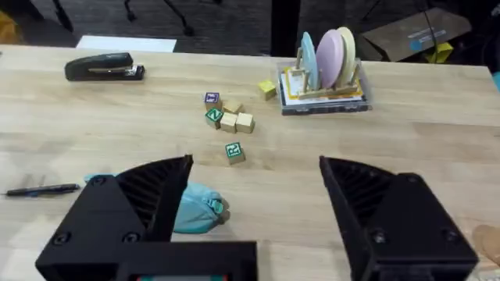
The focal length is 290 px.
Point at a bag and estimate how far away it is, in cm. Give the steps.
Position in the image: (195, 211)
Edge pixels: (195, 233), (208, 187)
Size in pixels = √((208 − 195)² + (233 − 187)²) = 48 px
Real size ≈ 8.1 cm
Distance from the camera = focal length × real size / size in pixels = 290 × 8.1 / 48 = 48.9 cm
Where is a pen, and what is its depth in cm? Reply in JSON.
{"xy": [43, 190], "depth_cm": 54.3}
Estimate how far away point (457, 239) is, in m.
0.103
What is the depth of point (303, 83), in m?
0.572
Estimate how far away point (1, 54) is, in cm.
74.7
